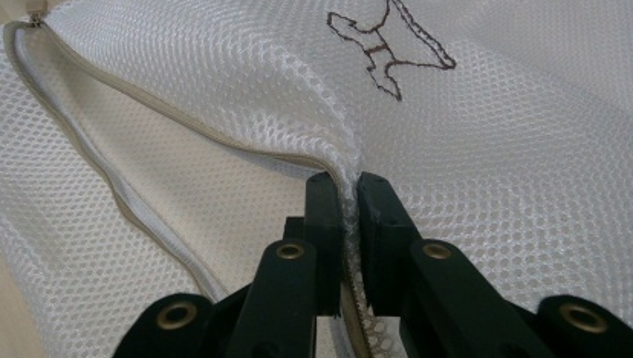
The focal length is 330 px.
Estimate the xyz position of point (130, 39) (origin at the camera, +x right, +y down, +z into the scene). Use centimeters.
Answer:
(-9.1, -6.9, 16.2)

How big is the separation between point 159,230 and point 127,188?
33mm

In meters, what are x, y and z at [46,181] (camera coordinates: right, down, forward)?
(-0.144, 0.001, 0.176)

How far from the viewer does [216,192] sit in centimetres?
17.3

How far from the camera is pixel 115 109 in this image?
0.19 m

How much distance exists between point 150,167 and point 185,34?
2.92 inches

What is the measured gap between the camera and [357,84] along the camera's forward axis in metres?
0.19

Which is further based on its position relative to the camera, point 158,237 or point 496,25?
point 496,25

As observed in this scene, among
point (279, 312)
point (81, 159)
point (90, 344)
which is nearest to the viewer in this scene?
point (279, 312)

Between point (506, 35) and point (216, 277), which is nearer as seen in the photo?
point (216, 277)

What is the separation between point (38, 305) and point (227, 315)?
0.14 m

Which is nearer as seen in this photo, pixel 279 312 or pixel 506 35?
pixel 279 312

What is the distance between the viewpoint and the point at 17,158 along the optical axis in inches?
6.98

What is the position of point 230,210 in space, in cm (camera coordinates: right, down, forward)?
(-4.4, 1.6, 16.9)

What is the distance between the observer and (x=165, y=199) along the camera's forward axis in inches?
6.76

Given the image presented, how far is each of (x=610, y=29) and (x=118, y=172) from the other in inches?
12.65

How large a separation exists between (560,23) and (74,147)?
1.042ft

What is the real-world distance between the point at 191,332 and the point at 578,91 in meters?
0.25

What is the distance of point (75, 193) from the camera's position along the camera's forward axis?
0.17 m

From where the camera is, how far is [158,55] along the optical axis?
0.488 feet

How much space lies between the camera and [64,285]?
150 millimetres

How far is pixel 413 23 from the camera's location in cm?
21.6

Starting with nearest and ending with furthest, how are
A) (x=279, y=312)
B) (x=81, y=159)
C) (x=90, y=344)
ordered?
1. (x=279, y=312)
2. (x=90, y=344)
3. (x=81, y=159)
